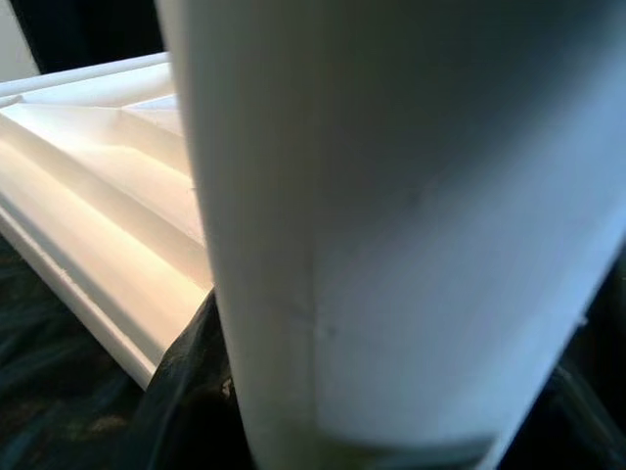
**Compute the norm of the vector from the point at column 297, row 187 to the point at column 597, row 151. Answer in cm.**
3.7 cm.

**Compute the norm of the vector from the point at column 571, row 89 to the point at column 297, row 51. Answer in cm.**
3.0 cm.

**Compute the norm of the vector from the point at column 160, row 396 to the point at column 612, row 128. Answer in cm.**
7.0 cm.

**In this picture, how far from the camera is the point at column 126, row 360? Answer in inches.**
4.6 in.

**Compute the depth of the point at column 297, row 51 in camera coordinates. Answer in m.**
0.040 m.

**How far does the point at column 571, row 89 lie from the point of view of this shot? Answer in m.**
0.042 m.

